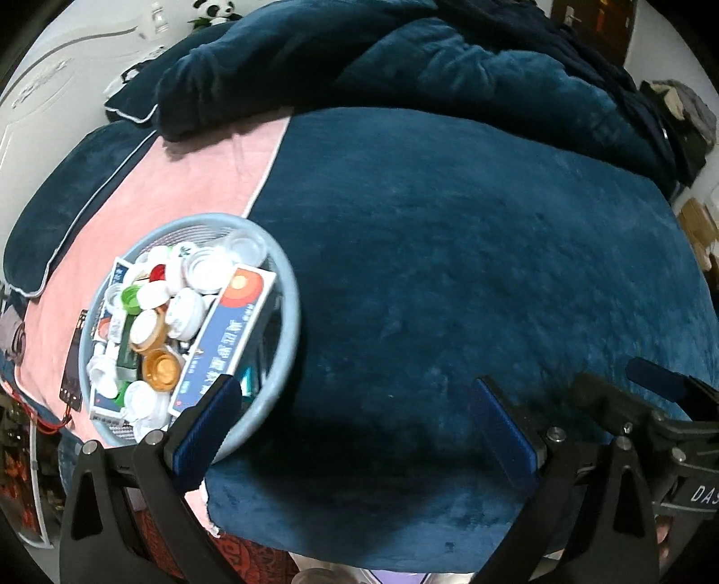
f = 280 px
How much distance separates the camera from the spot at (148,196)? It's 420 mm away.
Checking: how far is the spot at (291,236) from my camera right now? Depth: 336 mm.
Taking depth into account, what's the distance between the spot at (148,196) and the spot at (553,230)? 733 mm
Give the depth of the spot at (263,386) relative to the camera. Approximately 180 mm.
Can you tell how much farther the camera is from the spot at (481,275) than from the spot at (232,278)? The gap is 88 mm.
Is the spot at (553,230) or is the spot at (210,193) the farther one from the camera? Probably the spot at (210,193).
